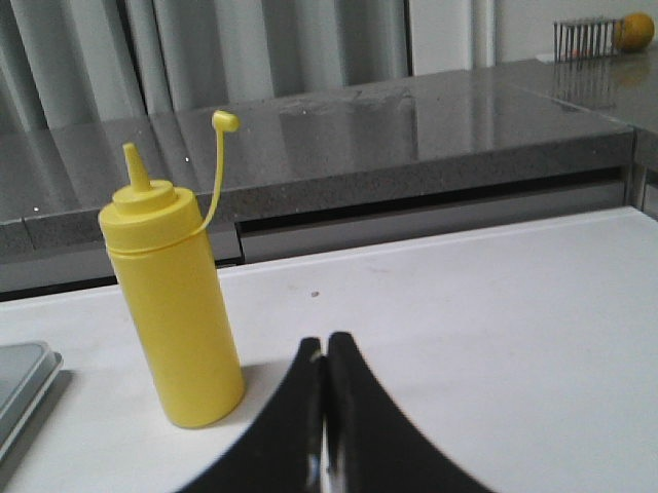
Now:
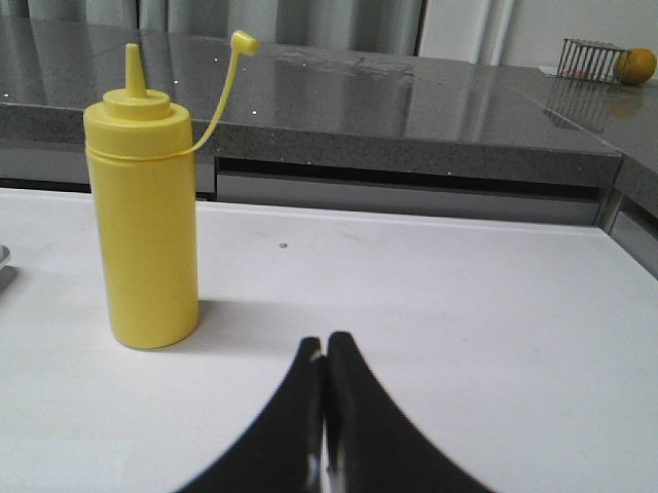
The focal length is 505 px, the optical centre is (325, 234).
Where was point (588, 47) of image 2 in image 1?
[579, 26]
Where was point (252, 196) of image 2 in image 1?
[277, 251]
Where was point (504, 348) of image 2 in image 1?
[554, 354]
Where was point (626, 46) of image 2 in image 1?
[617, 15]
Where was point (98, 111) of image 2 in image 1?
[110, 213]
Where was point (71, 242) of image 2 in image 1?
[117, 334]
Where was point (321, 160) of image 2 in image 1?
[334, 203]
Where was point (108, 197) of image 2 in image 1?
[135, 289]
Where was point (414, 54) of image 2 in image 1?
[409, 75]
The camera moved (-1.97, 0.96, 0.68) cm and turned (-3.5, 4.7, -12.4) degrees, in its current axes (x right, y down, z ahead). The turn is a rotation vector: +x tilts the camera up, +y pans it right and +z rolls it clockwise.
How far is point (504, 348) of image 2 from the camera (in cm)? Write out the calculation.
Match in image 1: (554, 354)
Lens distortion: small
Corrected for the turn = (554, 354) rotated by (3.5, -4.7, 12.4) degrees = (477, 359)
Parallax in x = 477 - 504 = -27 px
Pixels from centre = 477 - 325 = 152 px
Depth = (focal length × move right - pixels from centre × move ahead) / parallax = (505 × (-1.97) - 152 × 0.68) / (-27) = (-994.85 - 103.36) / (-27) = -1098.21 / (-27) = 40.7 cm
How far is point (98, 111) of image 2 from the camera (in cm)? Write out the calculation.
Match in image 1: (110, 213)
Lens distortion: small
Corrected for the turn = (110, 213) rotated by (3.5, -4.7, 12.4) degrees = (71, 128)
Parallax in x = 71 - 98 = -27 px
Pixels from centre = 71 - 325 = -254 px
Depth = (focal length × move right - pixels from centre × move ahead) / parallax = (505 × (-1.97) - (-254) × 0.68) / (-27) = (-994.85 - (-172.72)) / (-27) = -822.13 / (-27) = 30.4 cm
